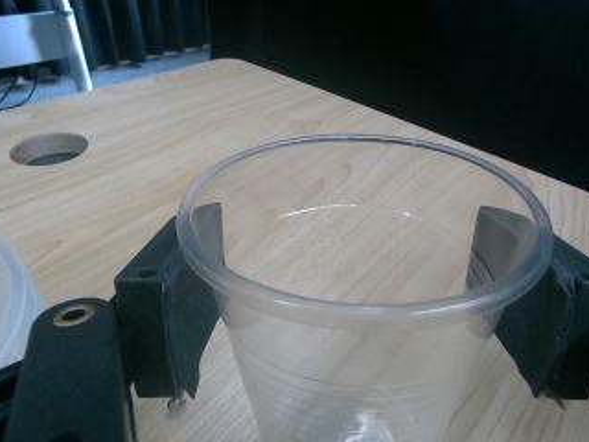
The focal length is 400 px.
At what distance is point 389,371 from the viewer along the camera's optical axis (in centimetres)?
6.6

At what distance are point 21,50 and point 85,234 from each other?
1.51 metres

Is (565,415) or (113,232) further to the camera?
(113,232)

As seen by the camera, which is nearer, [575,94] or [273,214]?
[273,214]

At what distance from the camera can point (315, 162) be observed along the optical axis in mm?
118

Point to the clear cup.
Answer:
(363, 277)

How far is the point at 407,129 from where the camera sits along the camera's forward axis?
35.7cm

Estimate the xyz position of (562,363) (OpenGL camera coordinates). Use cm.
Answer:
(4.9, -2.6, -7.0)

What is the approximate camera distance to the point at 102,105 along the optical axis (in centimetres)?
35.9

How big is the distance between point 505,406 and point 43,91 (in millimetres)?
2060

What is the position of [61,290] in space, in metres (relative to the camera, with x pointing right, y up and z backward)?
(-0.111, -0.033, -0.195)

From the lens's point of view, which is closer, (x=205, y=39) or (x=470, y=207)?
(x=470, y=207)

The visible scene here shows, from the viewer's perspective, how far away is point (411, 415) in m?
0.08

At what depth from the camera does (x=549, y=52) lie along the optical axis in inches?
34.70

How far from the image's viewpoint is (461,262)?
0.11m

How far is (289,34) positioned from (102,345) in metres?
1.49

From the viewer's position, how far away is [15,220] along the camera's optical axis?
0.768ft

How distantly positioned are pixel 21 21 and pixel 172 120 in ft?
4.52
